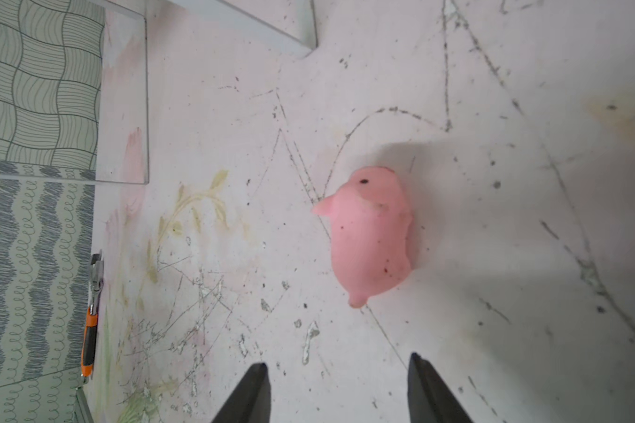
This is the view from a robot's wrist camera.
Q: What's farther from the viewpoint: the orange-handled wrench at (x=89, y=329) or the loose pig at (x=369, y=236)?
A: The orange-handled wrench
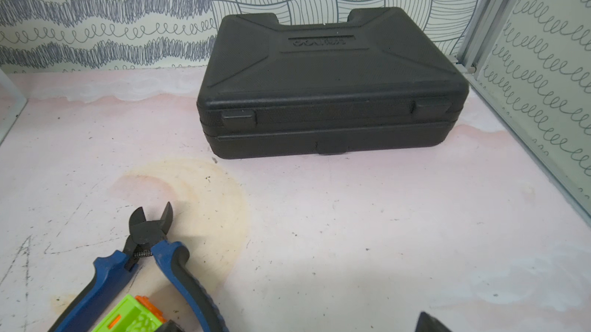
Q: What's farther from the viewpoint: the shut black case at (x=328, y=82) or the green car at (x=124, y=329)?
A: The shut black case
